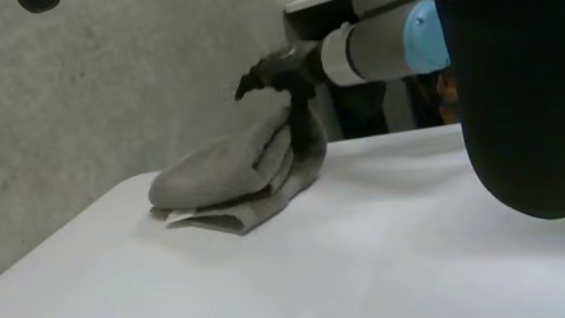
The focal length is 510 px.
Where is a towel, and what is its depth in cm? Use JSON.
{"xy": [231, 185], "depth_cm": 60.6}
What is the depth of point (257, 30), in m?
1.550
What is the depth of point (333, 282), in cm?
44.5
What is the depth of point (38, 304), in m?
0.593
